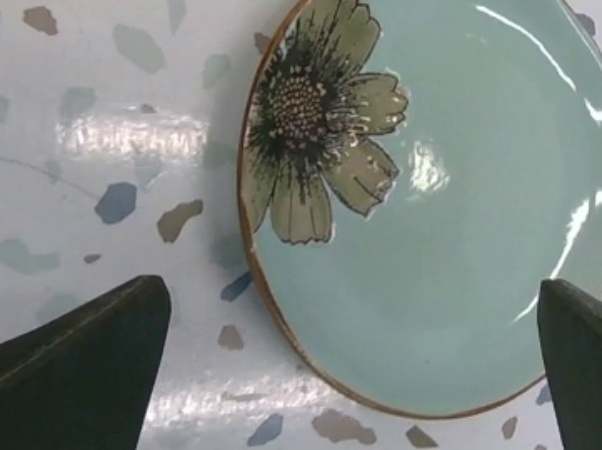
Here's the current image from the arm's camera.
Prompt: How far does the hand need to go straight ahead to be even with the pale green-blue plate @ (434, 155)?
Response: 4.8 in.

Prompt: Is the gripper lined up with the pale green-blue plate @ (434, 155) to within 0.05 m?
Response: No.

